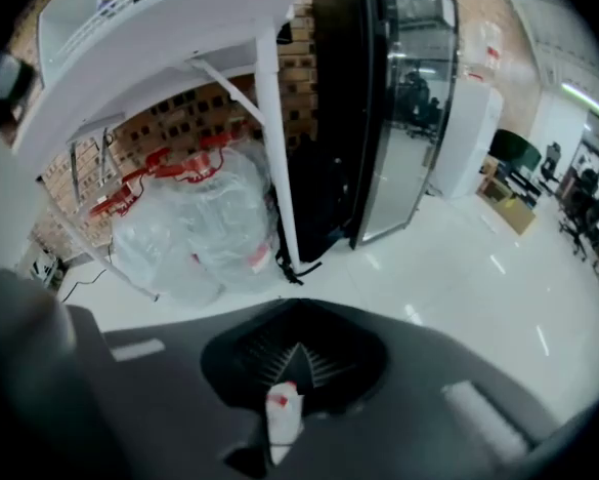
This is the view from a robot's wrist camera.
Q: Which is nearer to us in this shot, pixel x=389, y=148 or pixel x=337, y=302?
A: pixel x=389, y=148
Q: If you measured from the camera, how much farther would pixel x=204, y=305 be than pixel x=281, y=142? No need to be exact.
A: 30 cm
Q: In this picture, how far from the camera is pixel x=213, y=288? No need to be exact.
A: 57 cm
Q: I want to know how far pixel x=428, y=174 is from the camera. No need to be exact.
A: 50 cm
